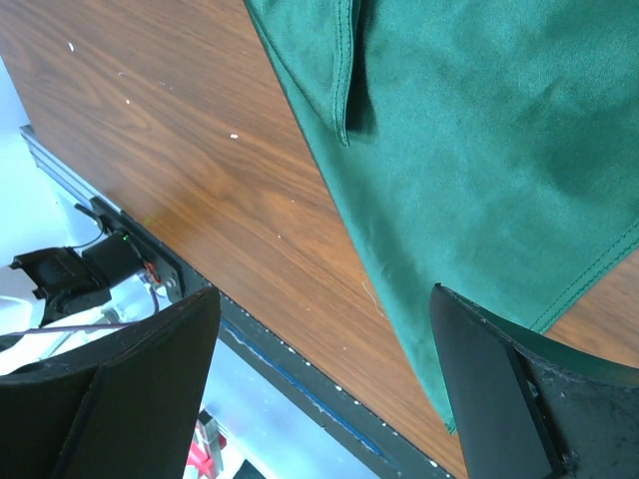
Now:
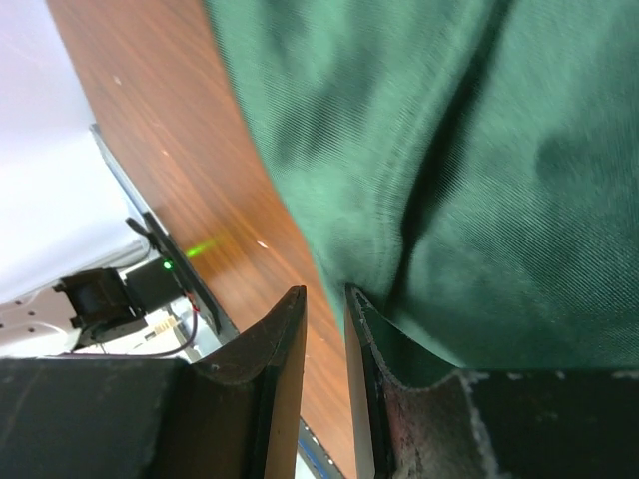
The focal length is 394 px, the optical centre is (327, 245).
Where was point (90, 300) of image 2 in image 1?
[50, 273]
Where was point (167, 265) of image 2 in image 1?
[125, 238]
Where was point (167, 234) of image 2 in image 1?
[120, 211]
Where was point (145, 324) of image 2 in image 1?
[109, 296]
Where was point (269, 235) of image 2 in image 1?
[241, 119]
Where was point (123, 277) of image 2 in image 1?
[80, 254]
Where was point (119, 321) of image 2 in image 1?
[83, 290]
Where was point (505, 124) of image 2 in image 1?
out of view
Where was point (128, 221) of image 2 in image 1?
[76, 206]
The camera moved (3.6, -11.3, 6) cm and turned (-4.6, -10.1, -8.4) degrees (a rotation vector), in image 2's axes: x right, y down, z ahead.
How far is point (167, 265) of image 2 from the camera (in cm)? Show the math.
In image 1: (125, 238)
Lens distortion: small
Without the rotation = (125, 238) rotated by (4.6, 10.1, 8.4) degrees = (210, 185)
Shift in y = 185 - 265 = -80 px
Pixels from centre = 185 - 245 = -60 px
Depth = (focal length * move down - pixels from centre * move ahead) / shift = (394 * (-11.3) - (-60) * 6) / (-80) = (-4452.2 - (-360)) / (-80) = -4092.2 / (-80) = 51.2 cm
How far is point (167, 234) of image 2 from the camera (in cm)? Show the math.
In image 1: (120, 211)
Lens distortion: small
Without the rotation = (120, 211) rotated by (4.6, 10.1, 8.4) degrees = (209, 159)
Shift in y = 159 - 234 = -75 px
Pixels from centre = 159 - 245 = -86 px
Depth = (focal length * move down - pixels from centre * move ahead) / shift = (394 * (-11.3) - (-86) * 6) / (-75) = (-4452.2 - (-516)) / (-75) = -3936.2 / (-75) = 52.5 cm
